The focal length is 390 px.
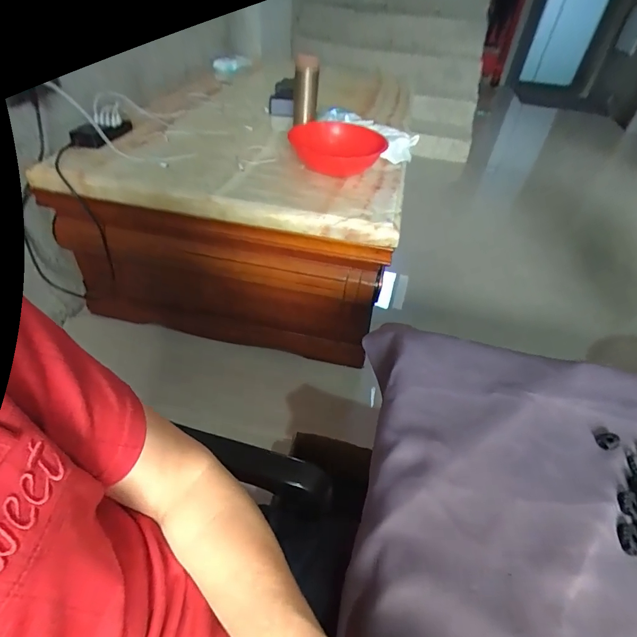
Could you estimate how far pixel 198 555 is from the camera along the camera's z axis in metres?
0.290

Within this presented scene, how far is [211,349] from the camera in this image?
1.277 meters

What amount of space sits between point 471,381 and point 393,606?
264 millimetres

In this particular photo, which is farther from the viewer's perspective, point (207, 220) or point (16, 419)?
point (207, 220)

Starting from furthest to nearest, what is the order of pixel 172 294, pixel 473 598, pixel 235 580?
pixel 172 294 > pixel 473 598 > pixel 235 580

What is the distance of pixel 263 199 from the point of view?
920mm

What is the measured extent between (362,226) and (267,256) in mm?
260

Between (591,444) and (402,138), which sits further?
(402,138)

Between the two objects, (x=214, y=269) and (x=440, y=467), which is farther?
(x=214, y=269)

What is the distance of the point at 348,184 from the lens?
1015mm

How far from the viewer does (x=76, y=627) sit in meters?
0.211

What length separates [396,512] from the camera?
1.183ft

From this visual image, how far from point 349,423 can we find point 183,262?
2.161ft

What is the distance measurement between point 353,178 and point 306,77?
380mm

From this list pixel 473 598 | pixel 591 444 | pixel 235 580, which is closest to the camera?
pixel 235 580

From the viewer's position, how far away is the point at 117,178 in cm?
95.2

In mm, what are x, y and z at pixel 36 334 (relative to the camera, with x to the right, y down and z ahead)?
(-155, 9, 215)

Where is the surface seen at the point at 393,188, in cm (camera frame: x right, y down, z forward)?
(19.7, -34.0, 102.7)

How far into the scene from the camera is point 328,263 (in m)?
0.970

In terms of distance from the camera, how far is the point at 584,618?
314 millimetres

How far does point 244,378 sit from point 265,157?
678 millimetres

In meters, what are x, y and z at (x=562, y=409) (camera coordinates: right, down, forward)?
(0.289, 0.108, 0.464)

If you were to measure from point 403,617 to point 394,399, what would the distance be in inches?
8.37
